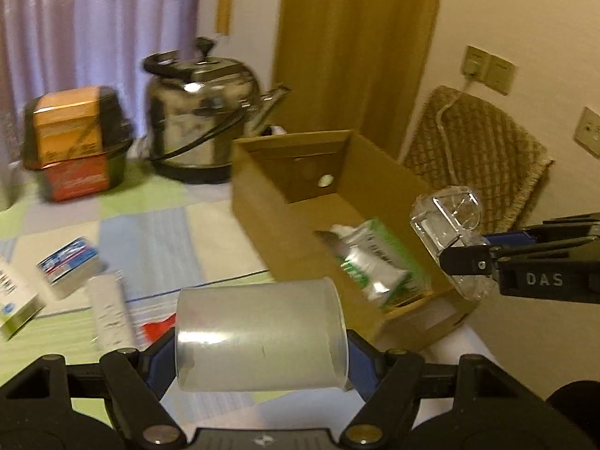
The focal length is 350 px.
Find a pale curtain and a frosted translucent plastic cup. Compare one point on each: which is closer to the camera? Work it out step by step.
Pale curtain: at (52, 25), depth ≈ 100.0 cm
Frosted translucent plastic cup: at (261, 336), depth ≈ 13.0 cm
Compare the depths: 13.0 < 100.0
Closer to the camera: frosted translucent plastic cup
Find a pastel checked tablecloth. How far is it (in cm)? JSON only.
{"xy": [159, 224], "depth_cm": 51.6}
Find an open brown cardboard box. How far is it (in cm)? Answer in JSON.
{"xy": [270, 215], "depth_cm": 40.9}
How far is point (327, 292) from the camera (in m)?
0.141
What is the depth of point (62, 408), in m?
0.061
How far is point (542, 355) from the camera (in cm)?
67.5
